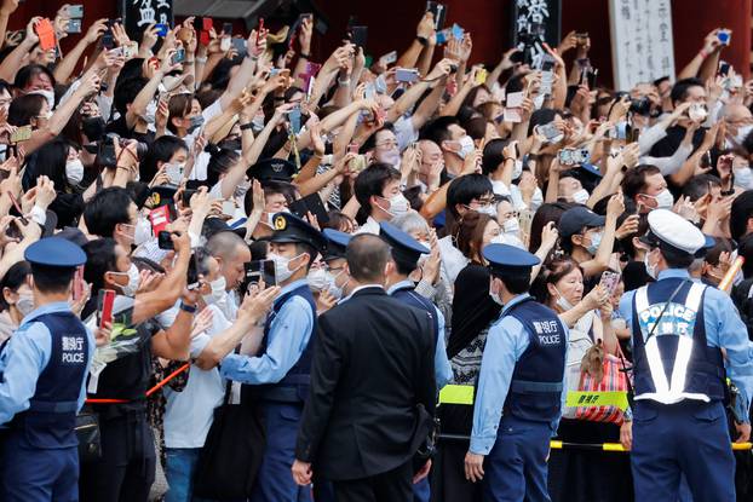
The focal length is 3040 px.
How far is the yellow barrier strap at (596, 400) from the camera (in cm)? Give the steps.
Opposite edges: (566, 397), (628, 400)
Physical size: about 36.2 cm
Size in pixels = sqrt((628 - 566)^2 + (400 - 397)^2) = 62 px
Depth = focal length * physical size / size in pixels = 3040 * 36.2 / 62 = 1775.0 cm
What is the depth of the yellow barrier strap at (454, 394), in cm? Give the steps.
Opposite edges: (439, 393), (473, 395)
Physical size: about 19.3 cm
Size in pixels = sqrt((473 - 439)^2 + (395 - 393)^2) = 34 px
Depth = focal length * physical size / size in pixels = 3040 * 19.3 / 34 = 1725.6 cm
